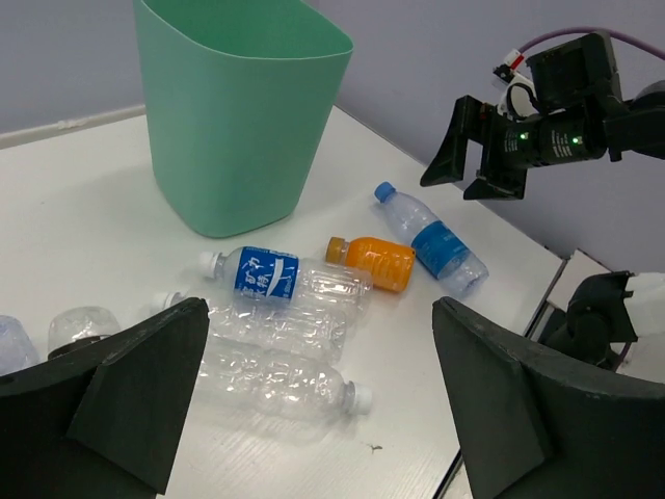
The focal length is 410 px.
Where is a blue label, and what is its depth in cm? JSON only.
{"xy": [266, 272], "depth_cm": 46.4}
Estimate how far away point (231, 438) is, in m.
0.39
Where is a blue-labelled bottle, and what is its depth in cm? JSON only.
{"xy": [447, 257], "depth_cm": 58.4}
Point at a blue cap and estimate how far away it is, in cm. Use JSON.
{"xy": [384, 189], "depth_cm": 68.4}
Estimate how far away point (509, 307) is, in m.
0.62
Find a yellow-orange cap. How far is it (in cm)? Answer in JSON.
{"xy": [336, 246], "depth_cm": 55.6}
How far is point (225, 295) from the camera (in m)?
0.49
